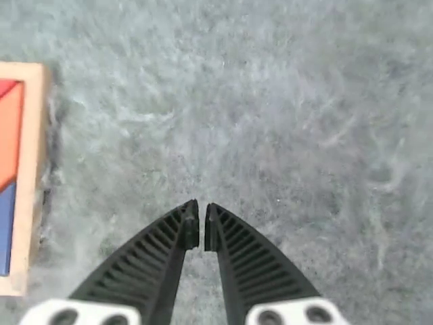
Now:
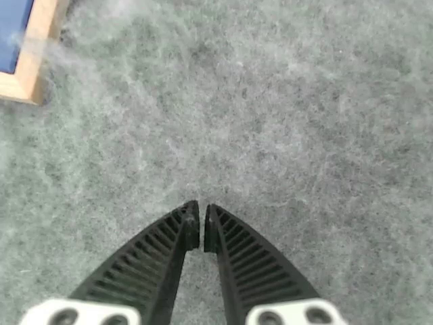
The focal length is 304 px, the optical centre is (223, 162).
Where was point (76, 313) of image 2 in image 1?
on the gripper
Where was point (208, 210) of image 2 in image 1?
on the gripper
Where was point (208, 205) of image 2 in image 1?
on the gripper
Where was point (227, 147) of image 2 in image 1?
[193, 302]
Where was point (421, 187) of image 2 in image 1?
[362, 310]
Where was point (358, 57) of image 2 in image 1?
[293, 204]
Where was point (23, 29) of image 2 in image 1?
[10, 236]
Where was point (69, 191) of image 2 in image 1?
out of view
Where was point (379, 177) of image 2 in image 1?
hidden
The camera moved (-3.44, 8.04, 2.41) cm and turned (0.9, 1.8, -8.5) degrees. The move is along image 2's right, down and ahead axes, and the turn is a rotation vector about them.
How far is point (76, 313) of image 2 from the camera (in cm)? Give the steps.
Same point in image 1: it moves with the camera, so can't triangulate
Depth by eye ≈ 7.2 cm
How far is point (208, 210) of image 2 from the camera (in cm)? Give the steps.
Same point in image 1: it moves with the camera, so can't triangulate
Depth by eye ≈ 12.7 cm
